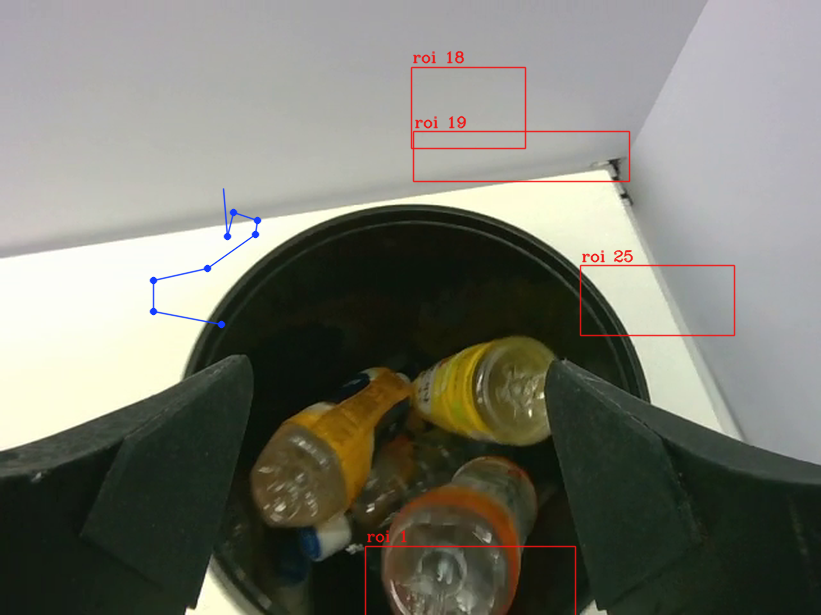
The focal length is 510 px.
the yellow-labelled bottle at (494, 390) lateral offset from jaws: Right 6cm.
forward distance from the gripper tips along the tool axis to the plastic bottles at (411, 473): 7cm.
